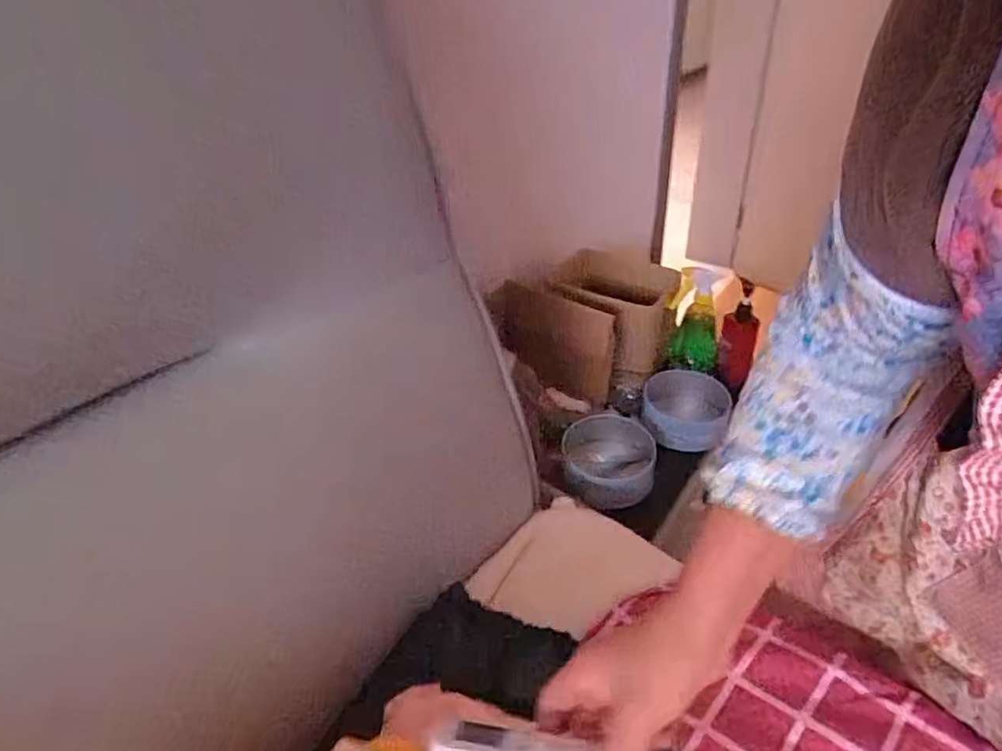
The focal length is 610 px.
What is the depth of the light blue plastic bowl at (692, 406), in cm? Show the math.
Opposite edges: (641, 410), (732, 410)
Physical size ~ 14.5 cm
Size in pixels = 732 - 641 = 91 px
Distance = focal length * physical size / size in pixels = 610 * 14.5 / 91 = 97.2 cm
